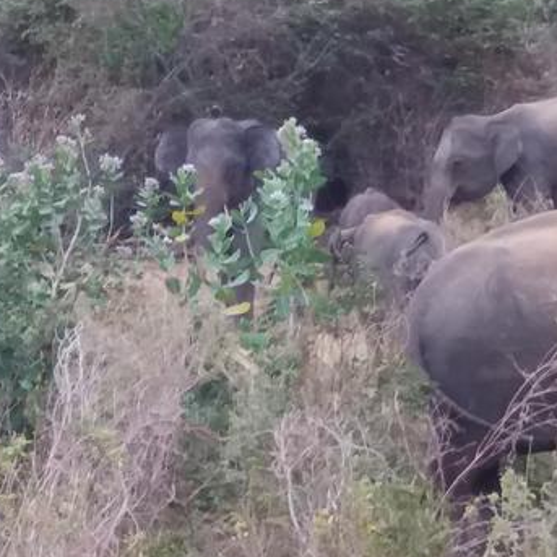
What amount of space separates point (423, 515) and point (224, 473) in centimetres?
94

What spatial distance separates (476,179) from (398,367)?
1656 cm

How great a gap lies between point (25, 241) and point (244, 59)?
2029cm

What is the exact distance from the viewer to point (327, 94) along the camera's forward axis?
36845 millimetres

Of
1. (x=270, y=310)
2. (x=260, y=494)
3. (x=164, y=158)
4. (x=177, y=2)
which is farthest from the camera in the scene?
(x=177, y=2)

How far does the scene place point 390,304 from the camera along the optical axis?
18.5m

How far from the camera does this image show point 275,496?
495 inches

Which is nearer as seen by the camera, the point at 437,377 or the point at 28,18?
the point at 437,377

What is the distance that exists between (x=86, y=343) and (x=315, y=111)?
76.2 ft

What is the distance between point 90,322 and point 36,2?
79.3 ft

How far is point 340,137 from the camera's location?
3634 cm

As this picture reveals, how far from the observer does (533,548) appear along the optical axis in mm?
12467

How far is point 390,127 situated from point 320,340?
21386mm

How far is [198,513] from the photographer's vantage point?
1352cm

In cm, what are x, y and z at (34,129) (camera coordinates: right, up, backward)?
(-228, 140, -3612)

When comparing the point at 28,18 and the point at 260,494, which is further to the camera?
the point at 28,18

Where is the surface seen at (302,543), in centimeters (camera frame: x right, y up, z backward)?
(7, -80, -1162)

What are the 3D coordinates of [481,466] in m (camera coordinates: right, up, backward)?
(0.73, -0.67, -13.80)

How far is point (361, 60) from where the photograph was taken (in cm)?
3659

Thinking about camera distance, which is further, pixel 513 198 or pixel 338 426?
pixel 513 198

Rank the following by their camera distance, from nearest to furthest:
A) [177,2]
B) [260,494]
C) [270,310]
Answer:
[260,494]
[270,310]
[177,2]

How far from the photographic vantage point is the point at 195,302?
1527 cm

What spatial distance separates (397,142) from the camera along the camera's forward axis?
3662 centimetres
